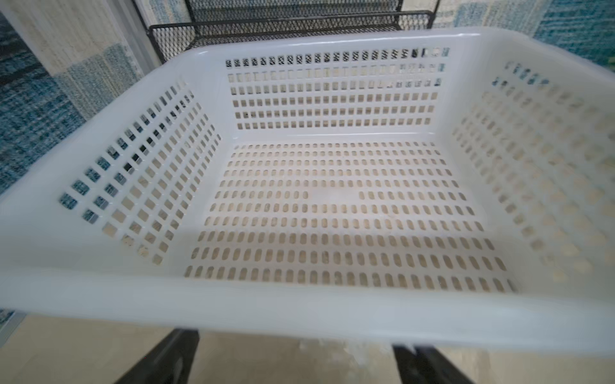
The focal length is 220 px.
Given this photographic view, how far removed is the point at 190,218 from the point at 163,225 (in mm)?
28

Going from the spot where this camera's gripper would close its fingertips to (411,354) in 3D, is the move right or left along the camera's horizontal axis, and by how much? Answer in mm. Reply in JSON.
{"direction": "right", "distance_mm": 42}

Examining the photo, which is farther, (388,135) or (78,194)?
(388,135)

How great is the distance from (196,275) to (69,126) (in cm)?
26.5

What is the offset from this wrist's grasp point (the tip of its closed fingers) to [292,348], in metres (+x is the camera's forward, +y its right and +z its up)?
(0.050, -0.001, -0.051)

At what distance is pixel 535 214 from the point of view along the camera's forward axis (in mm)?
157

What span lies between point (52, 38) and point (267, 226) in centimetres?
33.1

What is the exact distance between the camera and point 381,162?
250 mm

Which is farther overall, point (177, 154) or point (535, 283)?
point (177, 154)

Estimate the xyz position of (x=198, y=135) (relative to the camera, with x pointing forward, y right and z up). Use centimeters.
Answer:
(23.4, -10.6, 5.1)

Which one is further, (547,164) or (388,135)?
(388,135)

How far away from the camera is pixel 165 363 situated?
6.9cm

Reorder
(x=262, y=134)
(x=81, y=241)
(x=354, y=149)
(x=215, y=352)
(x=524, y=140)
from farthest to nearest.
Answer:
(x=262, y=134) → (x=354, y=149) → (x=524, y=140) → (x=215, y=352) → (x=81, y=241)

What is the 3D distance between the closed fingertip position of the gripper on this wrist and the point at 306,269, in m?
0.080

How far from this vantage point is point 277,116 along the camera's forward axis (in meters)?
0.278

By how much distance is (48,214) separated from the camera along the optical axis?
4.46 inches

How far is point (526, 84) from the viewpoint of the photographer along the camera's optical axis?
0.597 feet

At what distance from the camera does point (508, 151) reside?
0.187 m

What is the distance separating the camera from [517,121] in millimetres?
183

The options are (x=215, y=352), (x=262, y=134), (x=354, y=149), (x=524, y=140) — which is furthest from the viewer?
(x=262, y=134)

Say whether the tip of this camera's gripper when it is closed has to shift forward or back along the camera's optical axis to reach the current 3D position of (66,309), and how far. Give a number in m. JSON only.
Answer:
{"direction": "back", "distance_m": 0.022}

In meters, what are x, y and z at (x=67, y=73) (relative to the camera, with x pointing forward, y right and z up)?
(0.269, -0.286, 0.132)

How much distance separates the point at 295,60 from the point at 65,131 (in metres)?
0.295

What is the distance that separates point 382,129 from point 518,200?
14.2cm

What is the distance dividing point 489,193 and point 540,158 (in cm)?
4.3

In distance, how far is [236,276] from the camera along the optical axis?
174 mm

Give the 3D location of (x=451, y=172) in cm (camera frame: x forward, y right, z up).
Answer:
(23.3, 16.9, 1.3)
